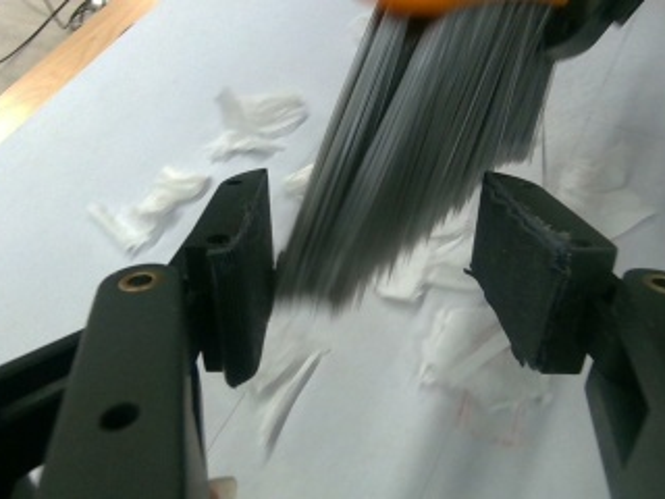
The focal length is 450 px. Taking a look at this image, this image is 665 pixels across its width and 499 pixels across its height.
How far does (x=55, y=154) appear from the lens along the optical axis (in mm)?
342

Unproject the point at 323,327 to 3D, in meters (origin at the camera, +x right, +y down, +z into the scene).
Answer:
(-0.005, 0.039, 0.228)

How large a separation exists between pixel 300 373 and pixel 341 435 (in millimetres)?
35

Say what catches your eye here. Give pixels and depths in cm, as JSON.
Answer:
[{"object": "grey bristles", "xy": [416, 134], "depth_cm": 12.5}]

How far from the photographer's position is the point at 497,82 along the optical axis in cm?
12.9

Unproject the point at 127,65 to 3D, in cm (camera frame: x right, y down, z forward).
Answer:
(-17.2, -15.4, 38.2)

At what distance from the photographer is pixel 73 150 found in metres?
0.340

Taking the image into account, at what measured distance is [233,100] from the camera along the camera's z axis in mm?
291

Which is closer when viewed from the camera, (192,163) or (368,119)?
(368,119)

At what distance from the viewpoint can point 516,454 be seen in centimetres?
18.2

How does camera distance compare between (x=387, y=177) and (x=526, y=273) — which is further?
(x=387, y=177)

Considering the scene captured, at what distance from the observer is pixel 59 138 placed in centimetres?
35.2

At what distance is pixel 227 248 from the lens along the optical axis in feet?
0.266

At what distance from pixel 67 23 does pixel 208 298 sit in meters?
2.057

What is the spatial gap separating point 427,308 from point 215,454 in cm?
12.0

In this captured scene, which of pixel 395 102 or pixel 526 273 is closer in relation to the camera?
pixel 526 273

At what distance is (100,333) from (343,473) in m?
0.157

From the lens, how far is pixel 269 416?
8.34 inches
